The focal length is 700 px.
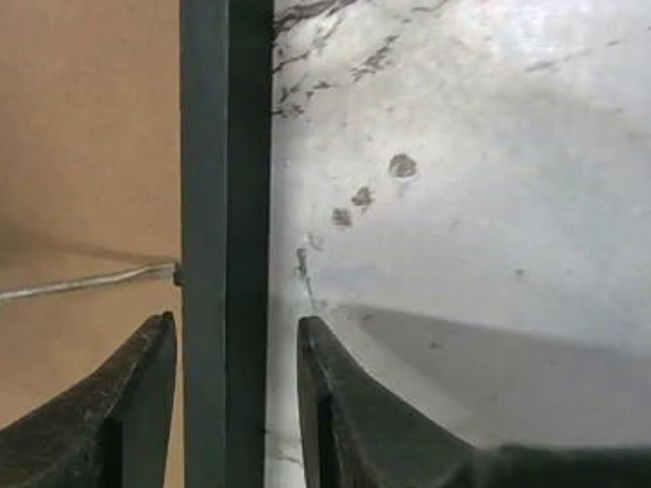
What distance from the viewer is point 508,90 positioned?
0.129 meters

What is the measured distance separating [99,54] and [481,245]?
10.8 centimetres

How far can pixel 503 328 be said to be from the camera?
5.41 inches

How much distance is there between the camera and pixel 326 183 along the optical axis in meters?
0.155

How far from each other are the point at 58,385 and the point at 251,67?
126 millimetres

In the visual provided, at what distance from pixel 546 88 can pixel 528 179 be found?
0.016 m

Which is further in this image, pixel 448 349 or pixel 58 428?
pixel 448 349

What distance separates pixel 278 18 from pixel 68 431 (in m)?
0.104

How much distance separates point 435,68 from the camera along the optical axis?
0.446 feet

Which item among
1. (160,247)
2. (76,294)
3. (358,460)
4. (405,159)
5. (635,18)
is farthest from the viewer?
(76,294)

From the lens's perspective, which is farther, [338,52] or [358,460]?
[338,52]

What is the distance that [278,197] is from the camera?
16.3 centimetres

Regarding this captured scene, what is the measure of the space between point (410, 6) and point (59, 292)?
0.126 metres

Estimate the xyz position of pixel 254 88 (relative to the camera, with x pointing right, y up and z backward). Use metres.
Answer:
(-0.016, 0.034, -0.153)

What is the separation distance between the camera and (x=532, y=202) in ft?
0.426

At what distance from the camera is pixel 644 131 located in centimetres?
11.7

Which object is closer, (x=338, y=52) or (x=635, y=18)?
(x=635, y=18)

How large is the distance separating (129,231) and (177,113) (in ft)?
0.121

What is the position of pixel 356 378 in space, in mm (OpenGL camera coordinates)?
(5, -20, -106)

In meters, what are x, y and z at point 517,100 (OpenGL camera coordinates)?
(0.034, 0.026, -0.128)

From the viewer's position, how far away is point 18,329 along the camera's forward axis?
0.223 metres

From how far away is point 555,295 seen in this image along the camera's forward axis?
0.429 feet

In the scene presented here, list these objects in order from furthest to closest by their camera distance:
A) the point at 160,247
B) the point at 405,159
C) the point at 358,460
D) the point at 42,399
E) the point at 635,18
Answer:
the point at 42,399 > the point at 160,247 > the point at 405,159 > the point at 635,18 > the point at 358,460
